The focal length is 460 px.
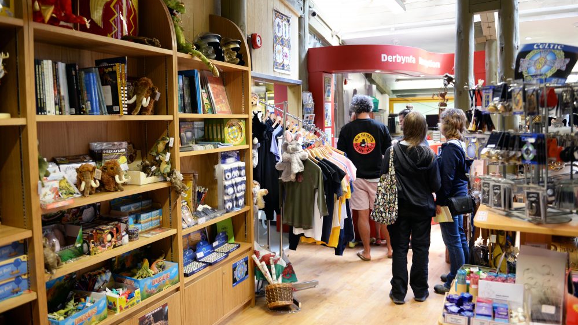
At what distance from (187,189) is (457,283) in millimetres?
1645

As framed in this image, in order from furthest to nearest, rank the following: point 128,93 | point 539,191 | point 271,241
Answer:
point 271,241, point 128,93, point 539,191

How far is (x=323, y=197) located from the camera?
373 centimetres

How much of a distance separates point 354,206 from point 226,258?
1.95m

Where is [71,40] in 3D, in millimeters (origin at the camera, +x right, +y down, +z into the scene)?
(-1078, -603, 2266)

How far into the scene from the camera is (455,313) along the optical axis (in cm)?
185

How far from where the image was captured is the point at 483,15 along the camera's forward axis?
6.24m

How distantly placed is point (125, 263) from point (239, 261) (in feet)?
2.90

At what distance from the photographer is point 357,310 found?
11.9ft

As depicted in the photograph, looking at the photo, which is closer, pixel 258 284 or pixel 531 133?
pixel 531 133

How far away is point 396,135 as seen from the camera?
41.2 ft

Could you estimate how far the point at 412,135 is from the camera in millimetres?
3533

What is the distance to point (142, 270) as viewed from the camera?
105 inches

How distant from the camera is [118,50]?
101 inches

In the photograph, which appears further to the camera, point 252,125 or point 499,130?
point 252,125

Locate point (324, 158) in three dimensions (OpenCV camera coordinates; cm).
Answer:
(30, -3, 387)

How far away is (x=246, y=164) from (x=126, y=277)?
132 centimetres

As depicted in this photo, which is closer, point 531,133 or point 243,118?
point 531,133

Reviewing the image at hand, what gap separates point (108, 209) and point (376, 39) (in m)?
8.88

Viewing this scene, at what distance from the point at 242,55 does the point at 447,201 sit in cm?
196

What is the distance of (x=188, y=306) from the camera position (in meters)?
2.90

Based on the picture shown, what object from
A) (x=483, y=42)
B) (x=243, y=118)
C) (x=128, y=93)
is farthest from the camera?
(x=483, y=42)

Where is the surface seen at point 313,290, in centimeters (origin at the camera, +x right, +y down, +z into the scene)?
(22, 113, 406)
